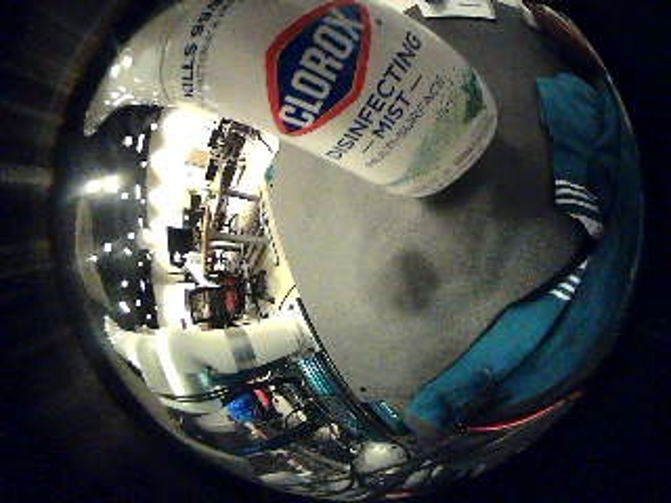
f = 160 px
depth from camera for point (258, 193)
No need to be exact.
The camera is 235 cm from point (258, 193).
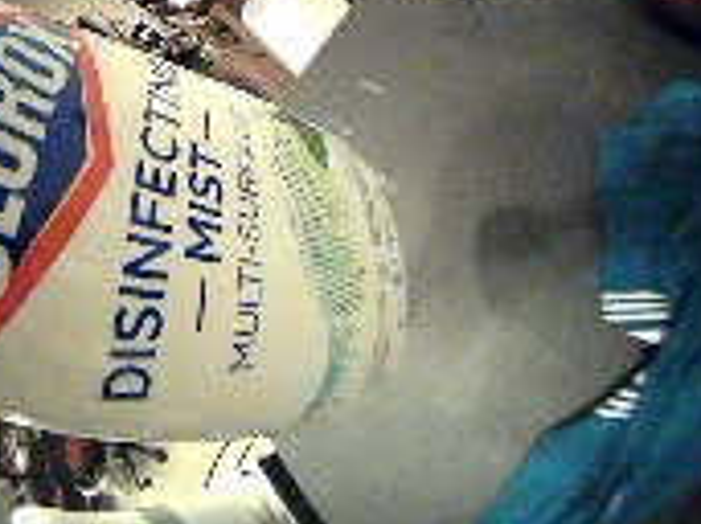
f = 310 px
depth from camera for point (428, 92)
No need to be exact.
The camera is 30 cm from point (428, 92).
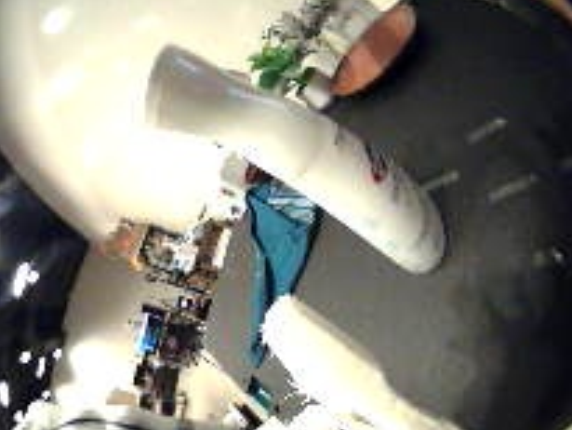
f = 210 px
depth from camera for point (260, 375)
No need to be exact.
The camera is 32 cm from point (260, 375).
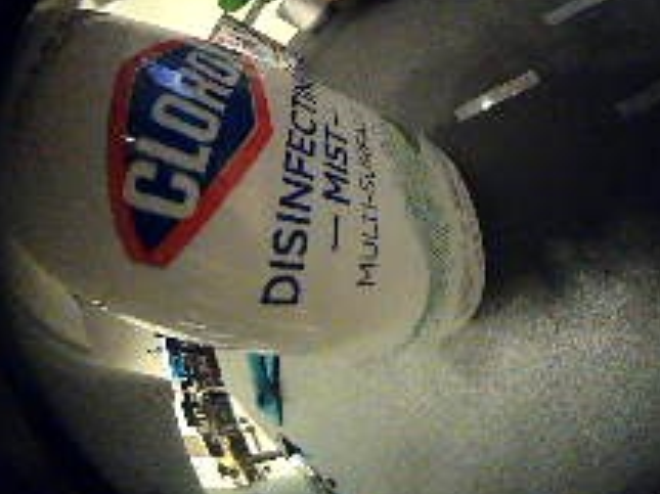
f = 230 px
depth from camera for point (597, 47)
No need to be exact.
The camera is 3 cm from point (597, 47).
